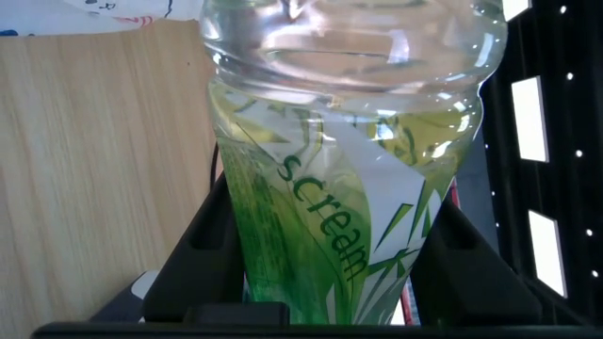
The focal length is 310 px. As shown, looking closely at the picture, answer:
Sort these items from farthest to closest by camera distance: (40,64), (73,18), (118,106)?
(118,106) → (40,64) → (73,18)

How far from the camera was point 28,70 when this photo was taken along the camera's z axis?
14.2 cm

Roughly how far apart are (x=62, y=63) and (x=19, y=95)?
3.5 cm

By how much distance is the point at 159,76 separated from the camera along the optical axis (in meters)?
0.252

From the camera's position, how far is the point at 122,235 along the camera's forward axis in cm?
17.9

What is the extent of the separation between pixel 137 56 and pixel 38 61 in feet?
0.281

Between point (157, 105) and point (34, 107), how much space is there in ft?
0.338

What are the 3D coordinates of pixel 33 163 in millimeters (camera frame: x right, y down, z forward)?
(-118, -3, 135)

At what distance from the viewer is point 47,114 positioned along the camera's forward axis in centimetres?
14.7

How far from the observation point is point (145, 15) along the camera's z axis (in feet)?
0.518

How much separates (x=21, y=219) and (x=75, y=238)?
0.026 meters

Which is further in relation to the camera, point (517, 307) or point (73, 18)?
point (73, 18)

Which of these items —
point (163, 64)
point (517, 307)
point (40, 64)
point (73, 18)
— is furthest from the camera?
point (163, 64)

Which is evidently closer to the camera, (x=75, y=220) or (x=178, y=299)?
(x=178, y=299)

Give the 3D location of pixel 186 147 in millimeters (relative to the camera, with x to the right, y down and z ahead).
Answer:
(-101, -20, 272)

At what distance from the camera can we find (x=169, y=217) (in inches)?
8.92

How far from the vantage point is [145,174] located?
0.690 feet

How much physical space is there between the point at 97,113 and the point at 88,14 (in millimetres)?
66

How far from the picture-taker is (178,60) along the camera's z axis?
0.291 meters

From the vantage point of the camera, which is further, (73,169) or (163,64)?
(163,64)

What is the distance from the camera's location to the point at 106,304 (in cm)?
15.7

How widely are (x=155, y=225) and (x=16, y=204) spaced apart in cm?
9.0

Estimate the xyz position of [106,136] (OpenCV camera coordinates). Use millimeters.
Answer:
(-115, -20, 181)
